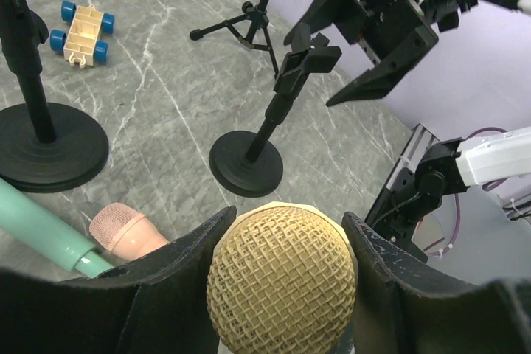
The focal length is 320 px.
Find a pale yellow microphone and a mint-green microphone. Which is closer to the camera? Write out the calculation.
Pale yellow microphone: at (281, 276), depth ≈ 8.8 cm
Mint-green microphone: at (36, 229), depth ≈ 28.5 cm
Compare the depths: 8.8 < 28.5
Closer: pale yellow microphone
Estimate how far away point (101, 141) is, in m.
0.374
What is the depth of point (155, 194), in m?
0.384
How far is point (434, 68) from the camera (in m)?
0.692
